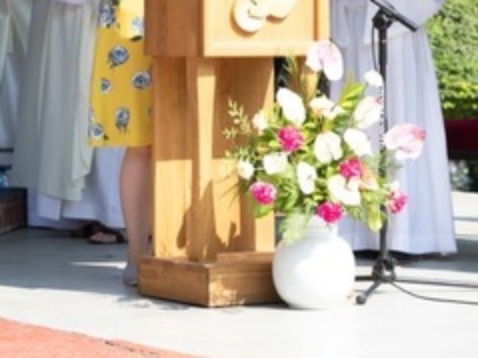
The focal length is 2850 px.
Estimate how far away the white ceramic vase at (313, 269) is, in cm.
847.8
